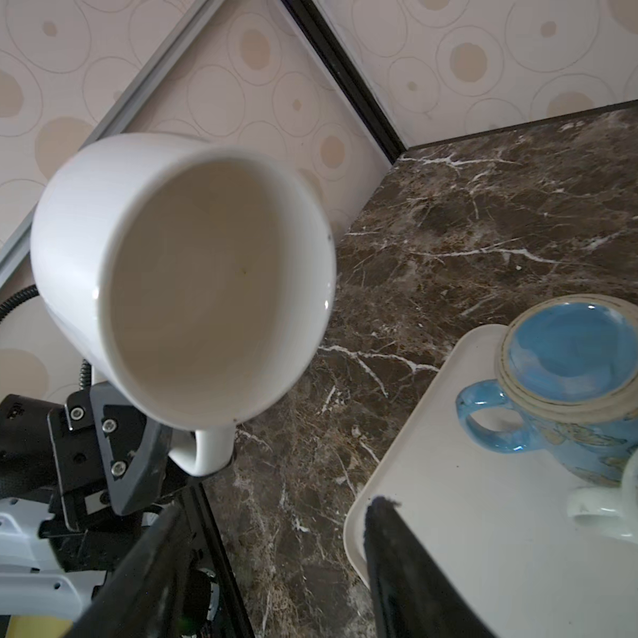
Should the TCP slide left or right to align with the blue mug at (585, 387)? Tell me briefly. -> The blue mug at (585, 387) lies to the gripper's right.
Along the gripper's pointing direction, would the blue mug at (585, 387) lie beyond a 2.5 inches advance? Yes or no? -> Yes.
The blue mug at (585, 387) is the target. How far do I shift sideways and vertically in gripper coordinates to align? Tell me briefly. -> It's 6.9 inches right and 1.4 inches down.
